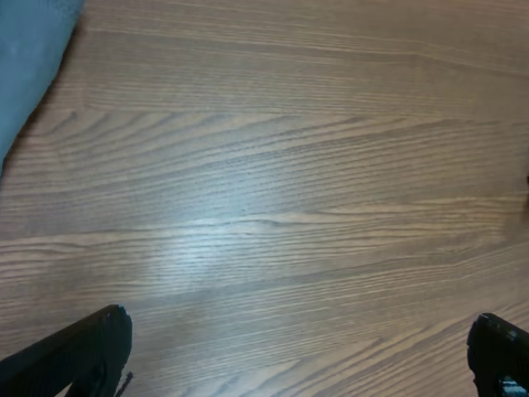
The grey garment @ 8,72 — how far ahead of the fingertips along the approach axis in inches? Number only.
8.9
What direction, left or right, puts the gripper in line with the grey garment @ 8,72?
left
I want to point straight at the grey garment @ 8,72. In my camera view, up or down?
up
